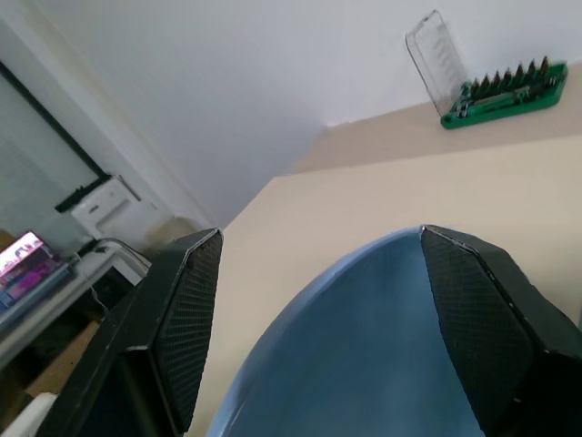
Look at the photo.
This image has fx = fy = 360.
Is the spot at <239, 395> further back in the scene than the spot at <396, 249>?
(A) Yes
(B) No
(B)
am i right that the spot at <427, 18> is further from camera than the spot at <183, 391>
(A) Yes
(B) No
(A)
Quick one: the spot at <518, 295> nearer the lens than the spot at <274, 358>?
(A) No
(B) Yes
(B)
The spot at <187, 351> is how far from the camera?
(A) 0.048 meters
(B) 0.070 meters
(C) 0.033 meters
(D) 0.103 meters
(B)
